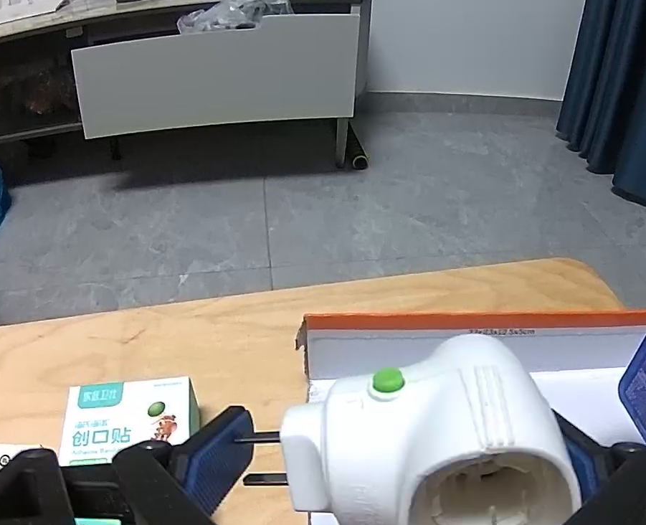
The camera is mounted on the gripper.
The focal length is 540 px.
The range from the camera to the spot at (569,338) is 280 mm.
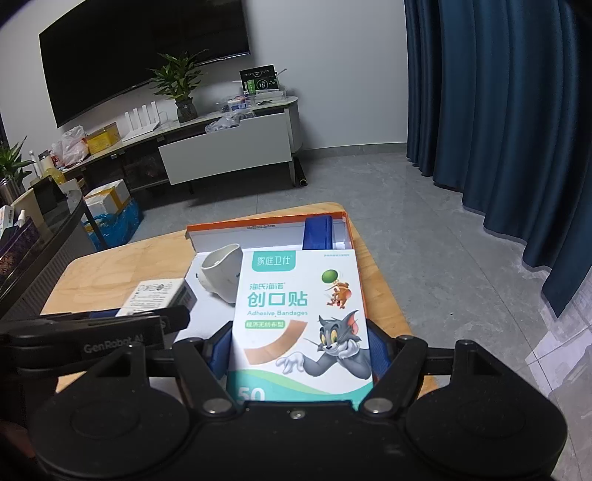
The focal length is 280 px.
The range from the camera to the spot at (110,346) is 103 mm.
